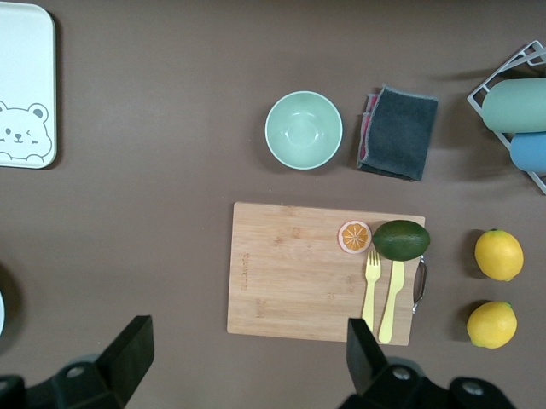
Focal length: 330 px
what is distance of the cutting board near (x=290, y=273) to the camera 58.2 centimetres
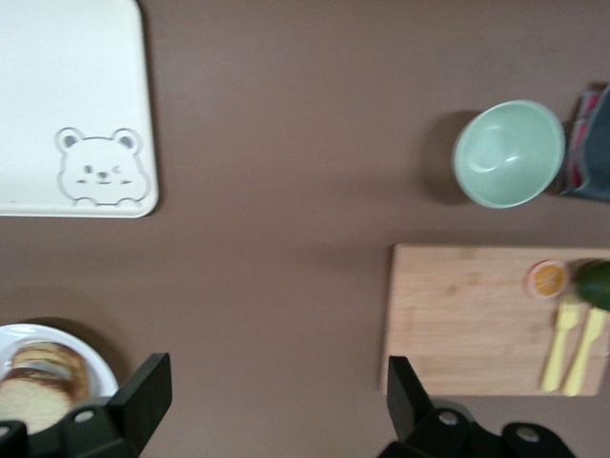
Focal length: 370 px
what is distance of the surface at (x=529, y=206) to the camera 49.4 centimetres
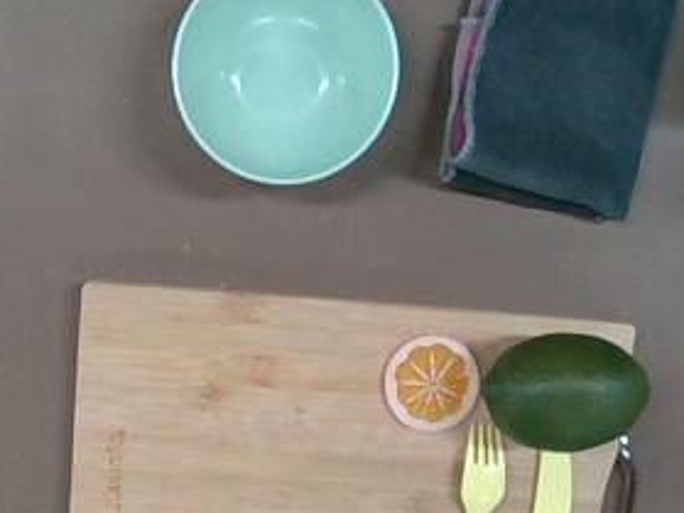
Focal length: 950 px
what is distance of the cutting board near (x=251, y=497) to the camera 56.9 centimetres
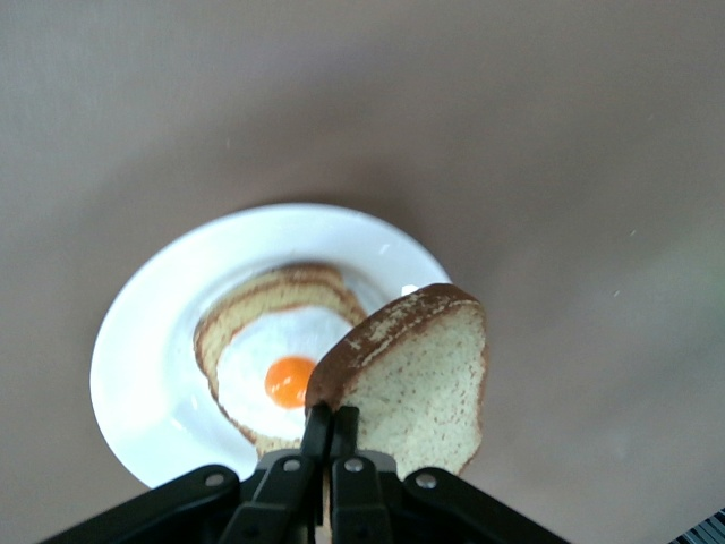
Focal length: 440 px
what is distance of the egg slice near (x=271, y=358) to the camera 25.9 centimetres
